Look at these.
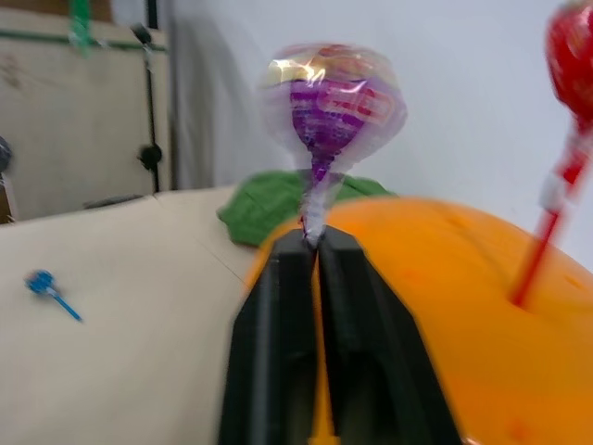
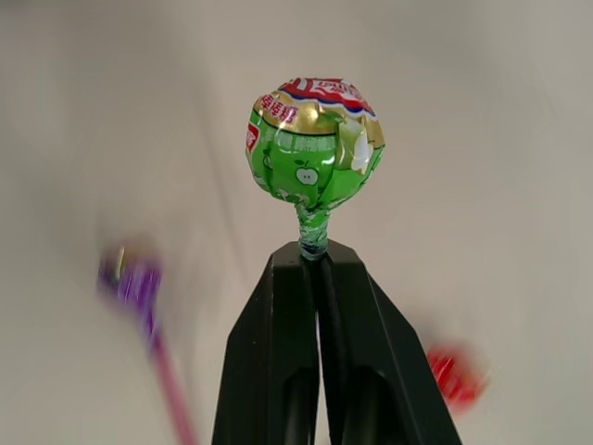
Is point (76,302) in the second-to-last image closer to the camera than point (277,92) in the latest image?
no
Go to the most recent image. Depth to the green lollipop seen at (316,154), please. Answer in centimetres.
7.2
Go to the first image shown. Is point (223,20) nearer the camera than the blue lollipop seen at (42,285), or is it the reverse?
blue lollipop seen at (42,285)
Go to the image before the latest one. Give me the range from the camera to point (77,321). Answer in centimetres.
30.6
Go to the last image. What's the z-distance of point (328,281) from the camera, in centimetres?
7.6
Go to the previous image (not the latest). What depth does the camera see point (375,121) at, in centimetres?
10.4
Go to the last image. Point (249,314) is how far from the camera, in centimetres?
7.1
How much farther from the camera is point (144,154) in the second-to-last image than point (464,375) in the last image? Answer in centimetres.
74.2
